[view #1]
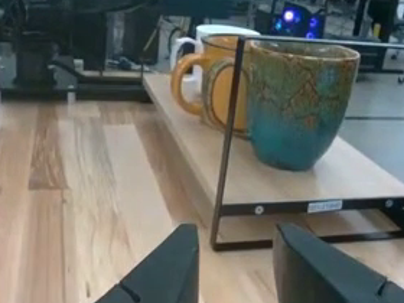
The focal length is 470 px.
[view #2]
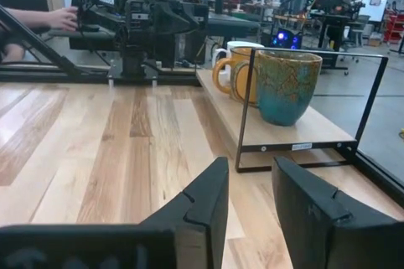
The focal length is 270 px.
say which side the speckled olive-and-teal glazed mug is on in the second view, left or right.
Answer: Right
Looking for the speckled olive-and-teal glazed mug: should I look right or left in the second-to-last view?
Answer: Right
